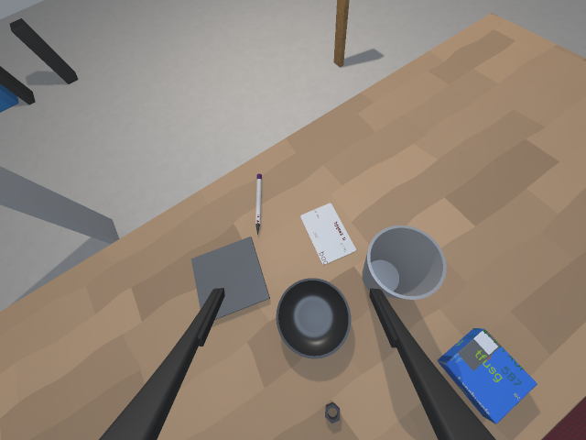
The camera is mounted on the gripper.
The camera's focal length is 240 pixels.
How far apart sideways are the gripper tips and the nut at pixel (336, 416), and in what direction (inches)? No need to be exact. Right: 2 inches
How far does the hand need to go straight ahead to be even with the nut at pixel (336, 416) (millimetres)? 65 millimetres
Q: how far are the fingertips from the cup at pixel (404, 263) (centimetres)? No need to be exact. 22 centimetres
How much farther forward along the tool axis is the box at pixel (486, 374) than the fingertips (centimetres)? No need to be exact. 8 centimetres
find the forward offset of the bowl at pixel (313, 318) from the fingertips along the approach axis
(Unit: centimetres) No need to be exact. 14 centimetres
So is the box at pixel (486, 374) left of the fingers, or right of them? Right
